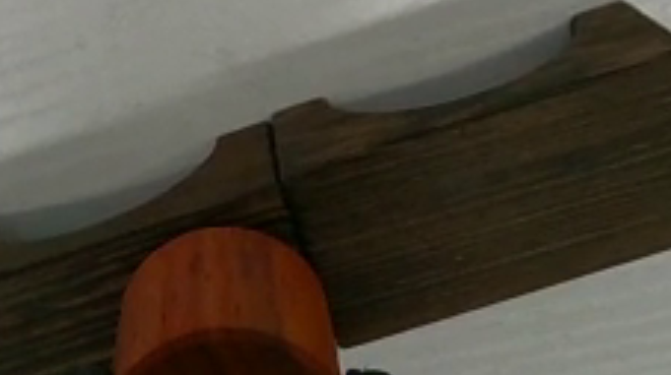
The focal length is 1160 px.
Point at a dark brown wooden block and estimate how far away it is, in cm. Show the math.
Location: (574, 169)
Opposite edges: (480, 93), (542, 287)
Apparent size = √((542 - 480)² + (287 - 93)²) = 204 px
Real size ≈ 3.1 cm
Depth = focal length · real size / apparent size = 1160 · 3.1 / 204 = 17.6 cm
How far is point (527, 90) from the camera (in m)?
0.165
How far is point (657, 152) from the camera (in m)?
0.167
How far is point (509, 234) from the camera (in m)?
0.169
